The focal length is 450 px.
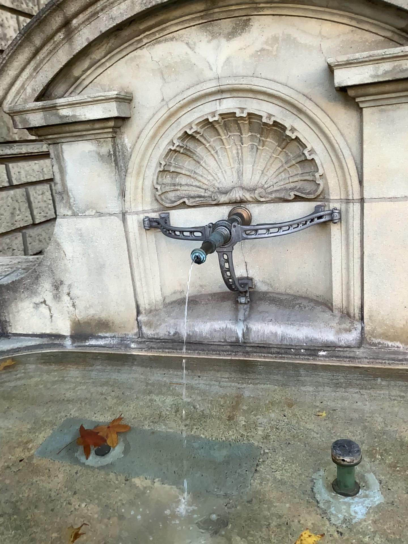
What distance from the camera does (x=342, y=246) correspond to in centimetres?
164

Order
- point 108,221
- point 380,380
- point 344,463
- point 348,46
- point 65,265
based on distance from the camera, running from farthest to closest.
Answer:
point 65,265 > point 108,221 > point 380,380 > point 348,46 > point 344,463

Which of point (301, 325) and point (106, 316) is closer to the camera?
point (301, 325)

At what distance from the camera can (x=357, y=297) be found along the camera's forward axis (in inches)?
65.3

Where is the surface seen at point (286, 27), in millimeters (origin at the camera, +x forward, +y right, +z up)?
(1484, 276, 784)

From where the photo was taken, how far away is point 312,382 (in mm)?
1783

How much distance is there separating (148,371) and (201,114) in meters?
1.11

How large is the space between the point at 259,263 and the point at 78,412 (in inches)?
41.7

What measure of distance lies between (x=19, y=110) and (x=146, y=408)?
1.31m

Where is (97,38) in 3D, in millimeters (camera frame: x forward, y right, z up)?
(1590, -371, 803)

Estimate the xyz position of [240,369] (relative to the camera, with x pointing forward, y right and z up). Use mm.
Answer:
(1898, 156, -436)

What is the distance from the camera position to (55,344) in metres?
2.10

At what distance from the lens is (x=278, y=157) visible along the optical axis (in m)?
1.69

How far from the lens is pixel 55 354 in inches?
83.7

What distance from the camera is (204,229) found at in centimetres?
167

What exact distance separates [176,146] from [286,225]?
54 centimetres

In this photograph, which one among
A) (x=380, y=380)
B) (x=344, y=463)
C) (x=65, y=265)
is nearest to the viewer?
(x=344, y=463)

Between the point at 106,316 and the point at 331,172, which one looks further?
the point at 106,316

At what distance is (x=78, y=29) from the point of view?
5.13ft

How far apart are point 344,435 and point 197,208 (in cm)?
101

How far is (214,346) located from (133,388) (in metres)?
0.44

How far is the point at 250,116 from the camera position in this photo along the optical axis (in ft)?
5.29

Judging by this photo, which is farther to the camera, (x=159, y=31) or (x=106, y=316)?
(x=106, y=316)
